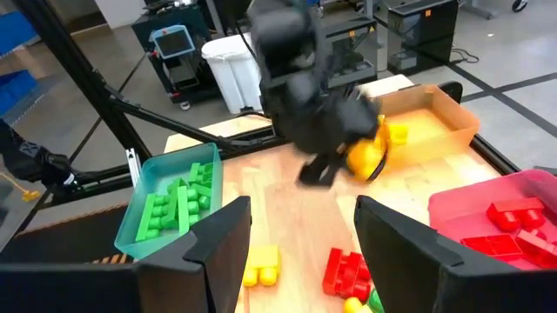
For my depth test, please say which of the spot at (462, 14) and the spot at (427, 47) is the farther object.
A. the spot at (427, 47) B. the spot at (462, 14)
B.
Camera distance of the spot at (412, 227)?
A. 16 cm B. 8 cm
B.
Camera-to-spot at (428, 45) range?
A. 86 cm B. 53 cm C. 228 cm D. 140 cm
C.
